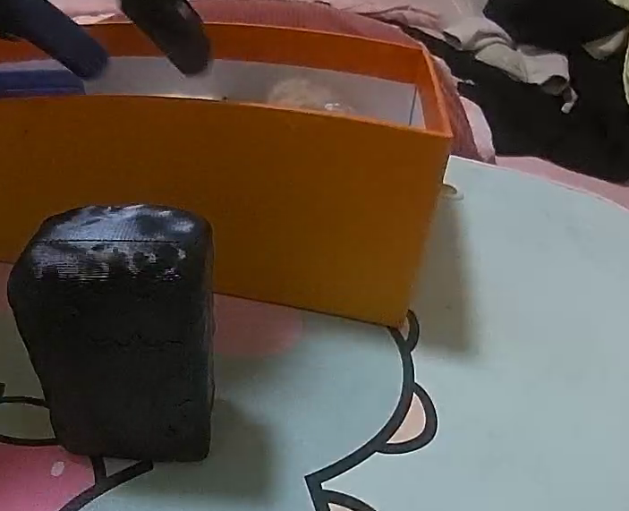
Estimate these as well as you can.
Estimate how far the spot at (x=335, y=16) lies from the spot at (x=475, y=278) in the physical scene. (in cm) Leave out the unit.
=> 23.8
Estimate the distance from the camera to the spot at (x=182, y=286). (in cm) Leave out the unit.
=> 9.7
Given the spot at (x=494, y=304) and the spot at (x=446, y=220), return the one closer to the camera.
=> spot at (x=494, y=304)
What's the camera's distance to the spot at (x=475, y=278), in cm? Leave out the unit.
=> 21.1
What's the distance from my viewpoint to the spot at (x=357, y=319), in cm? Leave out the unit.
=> 18.0
